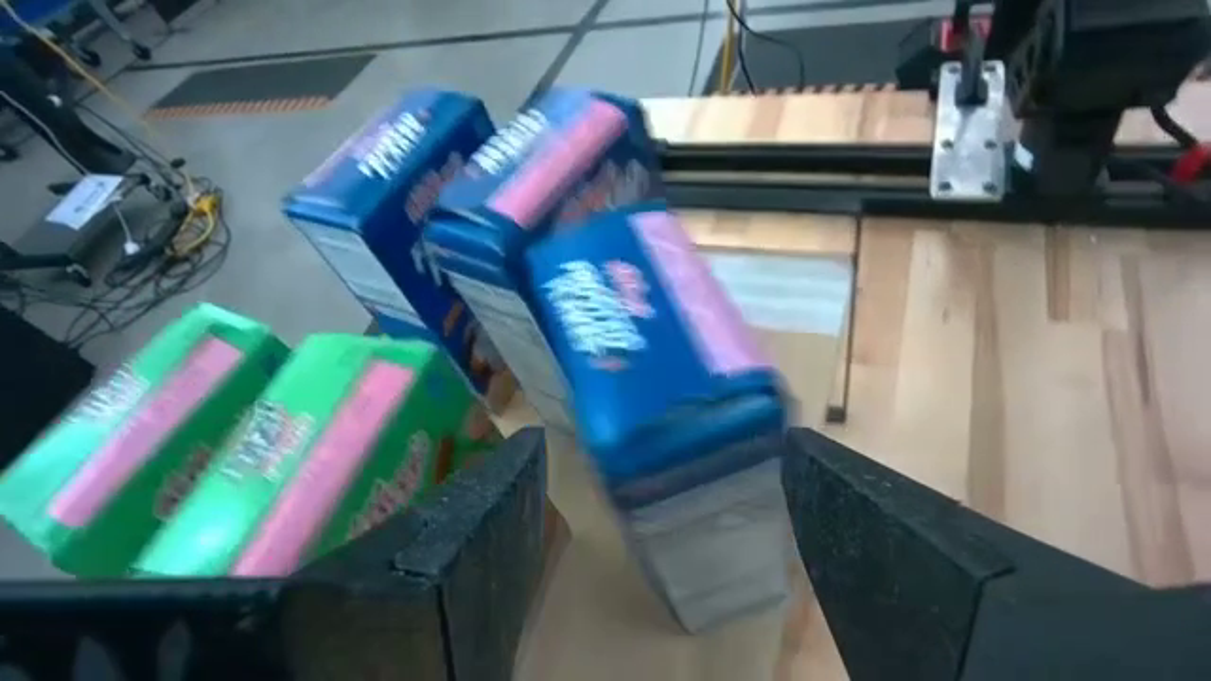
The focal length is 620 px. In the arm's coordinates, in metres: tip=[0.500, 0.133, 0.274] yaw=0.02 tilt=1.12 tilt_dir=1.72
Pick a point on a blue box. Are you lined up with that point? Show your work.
Blue box: pixel (651, 386)
Where the gripper would land if it went straight down: (737, 663)
Error right in the image ≈ -0.003 m
Error up in the image ≈ 0.016 m
Image right, in the arm's axes = (cos(yaw), sin(yaw)) = (cos(0.02), sin(0.02)) = (1.000, 0.020)
Image up, in the arm's axes = (-sin(yaw), cos(yaw)) = (-0.020, 1.000)
Move = error right * image right + error up * image up = -0.003 * (1.000, 0.020) + 0.016 * (-0.020, 1.000) = (-0.003, 0.016) m
Target = tip + move = (0.500, 0.133) + (-0.003, 0.016) = (0.497, 0.149) m
Distance to move = sqrt((-0.003)^2 + 0.016^2) = 0.016 m
Lined up (within 0.02 m)? 0.016 < 0.02, so yes
